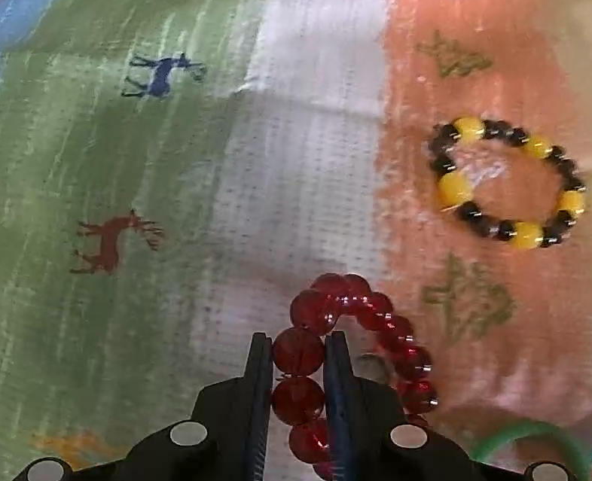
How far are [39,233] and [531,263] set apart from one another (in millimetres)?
206

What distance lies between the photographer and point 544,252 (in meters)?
0.189

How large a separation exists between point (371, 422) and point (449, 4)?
0.811 feet

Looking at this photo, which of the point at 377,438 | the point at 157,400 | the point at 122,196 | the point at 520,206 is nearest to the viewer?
the point at 377,438

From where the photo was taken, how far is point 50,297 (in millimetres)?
152

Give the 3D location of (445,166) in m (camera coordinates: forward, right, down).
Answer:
(0.193, 0.065, -0.032)

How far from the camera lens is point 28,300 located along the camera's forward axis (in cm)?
15.1

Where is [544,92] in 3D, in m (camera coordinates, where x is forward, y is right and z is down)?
(0.225, 0.140, -0.083)

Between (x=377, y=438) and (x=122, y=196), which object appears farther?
(x=122, y=196)

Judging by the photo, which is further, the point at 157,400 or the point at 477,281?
the point at 477,281

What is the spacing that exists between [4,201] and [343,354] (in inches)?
5.84

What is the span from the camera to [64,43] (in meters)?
0.193

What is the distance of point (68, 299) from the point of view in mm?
153

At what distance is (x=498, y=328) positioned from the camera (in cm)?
17.3

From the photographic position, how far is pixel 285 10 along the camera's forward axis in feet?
0.708

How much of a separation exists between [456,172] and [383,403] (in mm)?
130

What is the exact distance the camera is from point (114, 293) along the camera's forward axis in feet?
0.514

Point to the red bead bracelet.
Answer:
(349, 342)
